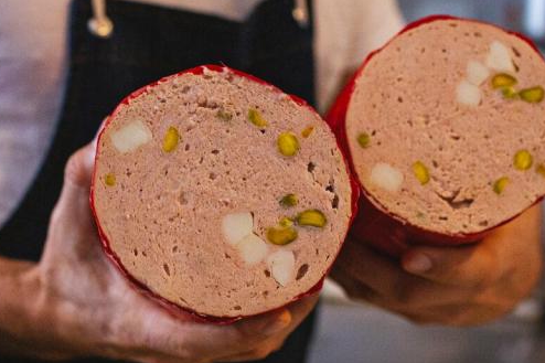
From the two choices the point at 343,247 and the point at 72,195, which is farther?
the point at 343,247

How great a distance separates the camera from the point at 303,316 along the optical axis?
21.8 inches

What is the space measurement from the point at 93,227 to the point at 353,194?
0.16 m

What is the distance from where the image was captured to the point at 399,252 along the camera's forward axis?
0.60 m

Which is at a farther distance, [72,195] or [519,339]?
[519,339]

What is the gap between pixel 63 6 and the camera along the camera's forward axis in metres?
0.70

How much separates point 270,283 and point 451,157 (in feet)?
0.48

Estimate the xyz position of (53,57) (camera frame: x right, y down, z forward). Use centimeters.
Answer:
(-18, -10, 70)

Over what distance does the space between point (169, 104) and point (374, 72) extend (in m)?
0.15

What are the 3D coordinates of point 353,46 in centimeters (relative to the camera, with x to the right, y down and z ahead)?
(9, -14, 93)

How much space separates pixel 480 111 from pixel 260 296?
0.19m

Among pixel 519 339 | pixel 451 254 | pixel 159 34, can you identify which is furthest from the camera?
pixel 519 339

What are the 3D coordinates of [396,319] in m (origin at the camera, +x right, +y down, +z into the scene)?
(0.21, 0.24, 1.53)

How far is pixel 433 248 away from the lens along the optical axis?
0.59 metres

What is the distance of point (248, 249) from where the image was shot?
0.51 metres

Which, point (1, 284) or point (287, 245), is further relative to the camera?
point (1, 284)

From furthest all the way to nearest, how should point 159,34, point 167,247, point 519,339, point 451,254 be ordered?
point 519,339 → point 159,34 → point 451,254 → point 167,247

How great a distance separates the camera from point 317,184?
51 cm

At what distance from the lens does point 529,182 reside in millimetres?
575

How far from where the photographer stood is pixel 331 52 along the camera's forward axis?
864 mm

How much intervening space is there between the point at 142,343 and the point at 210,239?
86 millimetres

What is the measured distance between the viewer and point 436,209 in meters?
0.56

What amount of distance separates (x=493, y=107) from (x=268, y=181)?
0.54ft
